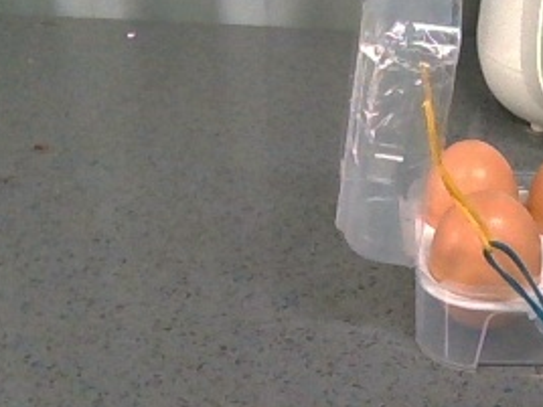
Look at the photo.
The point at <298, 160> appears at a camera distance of 48.7 centimetres.
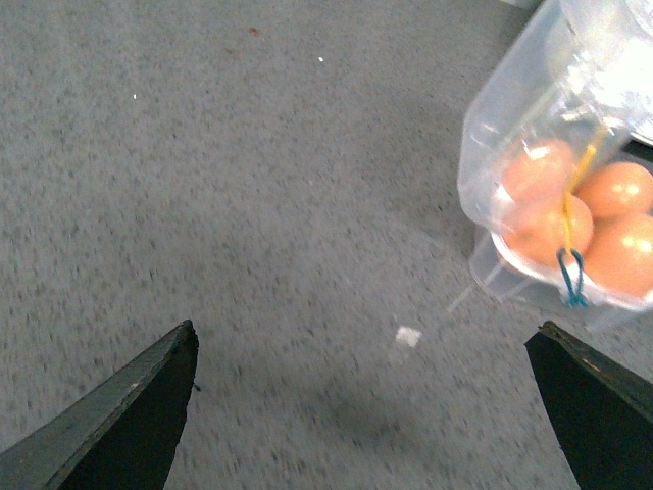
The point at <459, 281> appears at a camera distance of 24.2 centimetres.
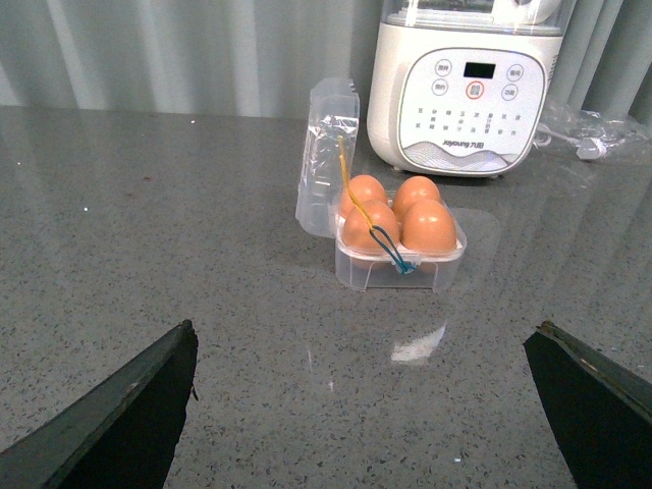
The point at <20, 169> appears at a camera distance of 49.0 centimetres.
